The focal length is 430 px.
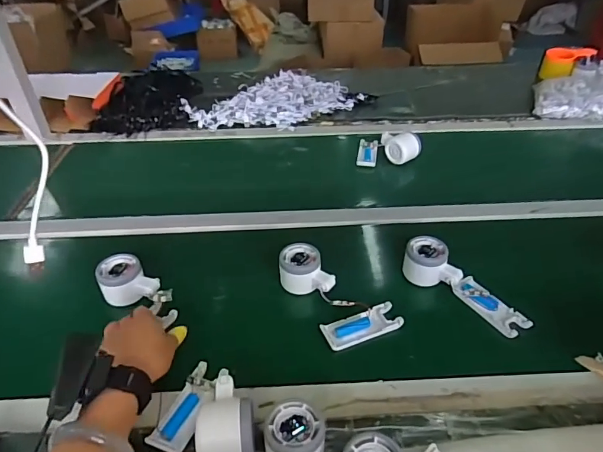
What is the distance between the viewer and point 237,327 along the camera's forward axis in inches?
24.06

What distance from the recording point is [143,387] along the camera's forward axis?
16.56 inches

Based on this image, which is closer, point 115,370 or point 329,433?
point 115,370

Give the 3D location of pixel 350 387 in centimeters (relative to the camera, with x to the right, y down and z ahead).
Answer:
(5.6, 18.5, 49.6)

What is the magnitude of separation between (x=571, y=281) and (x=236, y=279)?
1.805 ft

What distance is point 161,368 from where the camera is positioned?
463mm

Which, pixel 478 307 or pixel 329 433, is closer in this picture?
pixel 329 433

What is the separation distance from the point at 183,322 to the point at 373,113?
0.80m

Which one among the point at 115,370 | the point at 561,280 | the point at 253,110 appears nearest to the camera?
the point at 115,370

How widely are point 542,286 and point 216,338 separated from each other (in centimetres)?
57.3

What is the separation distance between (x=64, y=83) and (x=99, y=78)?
92mm

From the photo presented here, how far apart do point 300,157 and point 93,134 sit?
0.49 metres

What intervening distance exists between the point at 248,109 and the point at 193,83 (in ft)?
1.04

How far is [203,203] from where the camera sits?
86.3cm

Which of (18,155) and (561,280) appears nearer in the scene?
(561,280)

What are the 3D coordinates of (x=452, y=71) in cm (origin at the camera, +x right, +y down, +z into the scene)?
(49.4, -50.3, 140.7)

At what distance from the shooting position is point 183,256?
23.82 inches

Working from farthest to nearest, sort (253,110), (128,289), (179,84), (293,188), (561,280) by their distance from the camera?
(179,84)
(253,110)
(293,188)
(561,280)
(128,289)

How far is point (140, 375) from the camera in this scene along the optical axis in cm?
41.8

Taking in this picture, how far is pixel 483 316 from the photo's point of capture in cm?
58.7

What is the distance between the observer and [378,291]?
0.67 metres

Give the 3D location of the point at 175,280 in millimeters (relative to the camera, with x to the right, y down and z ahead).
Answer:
(-175, 75, 599)

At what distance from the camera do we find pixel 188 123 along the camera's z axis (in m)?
1.06
